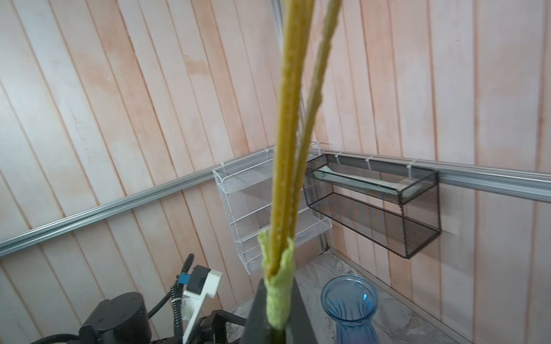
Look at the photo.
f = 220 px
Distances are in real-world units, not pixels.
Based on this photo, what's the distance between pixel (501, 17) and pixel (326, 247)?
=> approx. 80.4cm
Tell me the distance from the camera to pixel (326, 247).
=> approx. 93.0cm
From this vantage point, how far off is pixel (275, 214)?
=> approx. 6.4cm
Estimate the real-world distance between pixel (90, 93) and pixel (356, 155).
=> approx. 71.3cm
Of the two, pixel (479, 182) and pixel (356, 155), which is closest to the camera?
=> pixel (479, 182)
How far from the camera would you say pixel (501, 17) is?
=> approx. 32.2cm
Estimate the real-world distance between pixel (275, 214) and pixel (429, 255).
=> approx. 63.7cm
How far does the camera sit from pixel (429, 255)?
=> approx. 54.6cm
